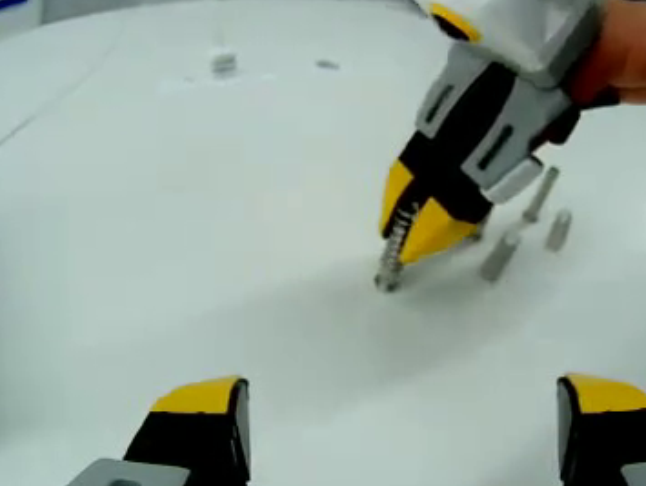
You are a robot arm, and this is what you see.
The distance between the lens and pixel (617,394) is 7.5 cm.
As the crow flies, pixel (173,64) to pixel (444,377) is 54.3 cm.
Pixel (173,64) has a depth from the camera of 50.9 cm.
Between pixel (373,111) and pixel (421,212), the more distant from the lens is pixel (373,111).
